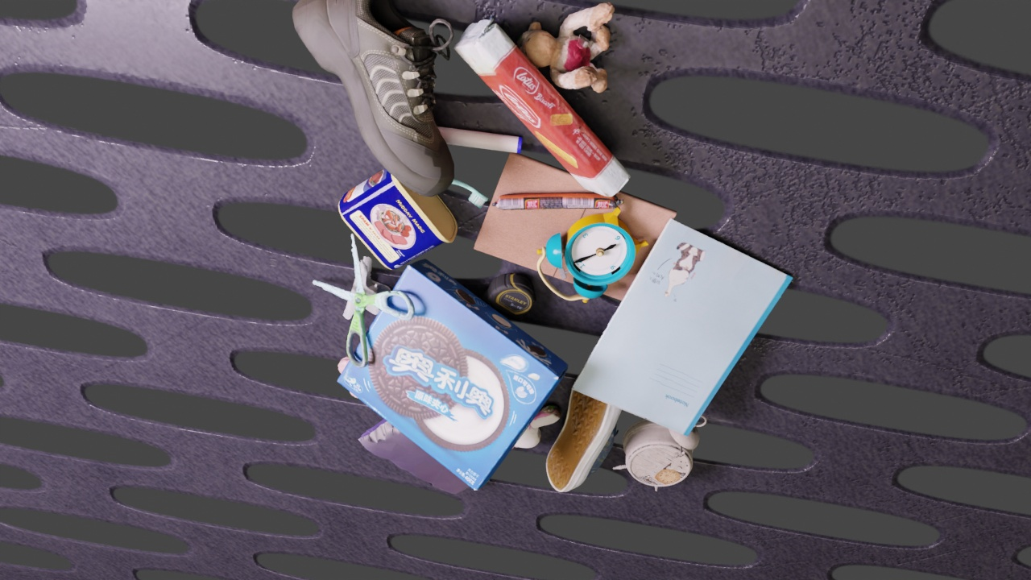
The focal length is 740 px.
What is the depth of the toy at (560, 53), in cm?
74.8
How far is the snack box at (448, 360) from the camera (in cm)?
94.6
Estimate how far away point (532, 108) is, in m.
0.76
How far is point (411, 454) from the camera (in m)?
1.07
